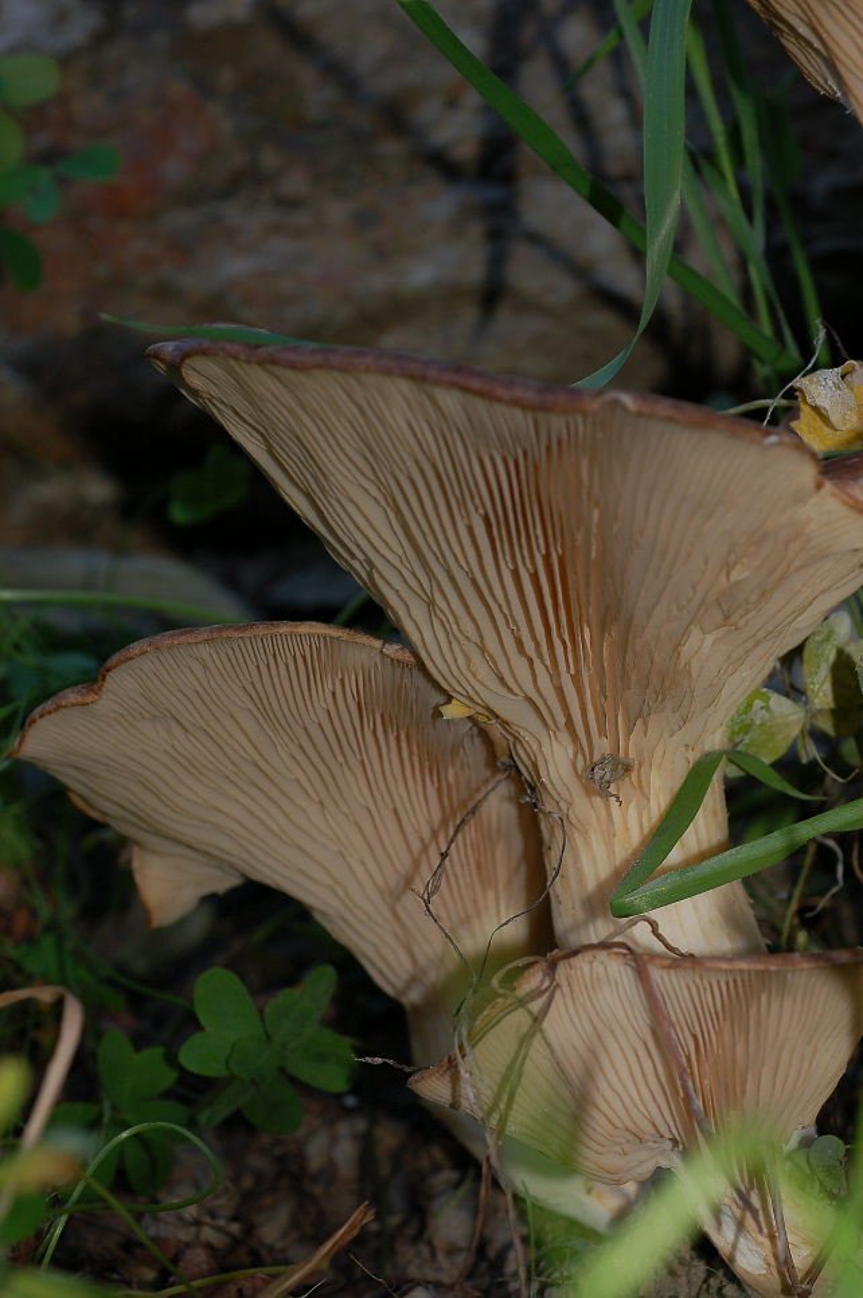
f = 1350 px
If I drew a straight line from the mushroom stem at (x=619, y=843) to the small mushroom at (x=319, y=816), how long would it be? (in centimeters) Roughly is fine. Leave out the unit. 4
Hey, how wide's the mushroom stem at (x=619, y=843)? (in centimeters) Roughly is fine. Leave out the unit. 3
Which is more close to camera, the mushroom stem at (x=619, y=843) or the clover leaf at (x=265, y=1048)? mushroom stem
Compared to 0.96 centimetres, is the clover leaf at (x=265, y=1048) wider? Yep
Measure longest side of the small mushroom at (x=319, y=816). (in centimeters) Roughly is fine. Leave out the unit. 9
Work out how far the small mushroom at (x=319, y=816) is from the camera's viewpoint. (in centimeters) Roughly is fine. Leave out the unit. 17
